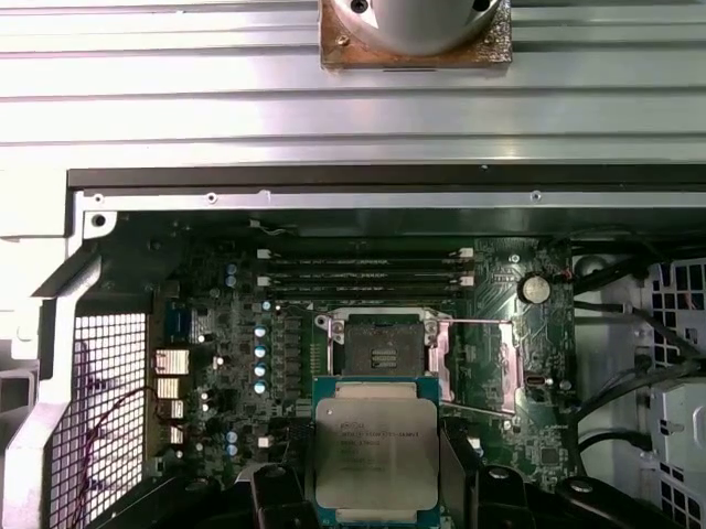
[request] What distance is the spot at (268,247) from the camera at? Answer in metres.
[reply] 0.332 m
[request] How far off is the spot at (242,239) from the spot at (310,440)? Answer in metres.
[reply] 0.221 m
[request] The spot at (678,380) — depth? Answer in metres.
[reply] 0.250 m
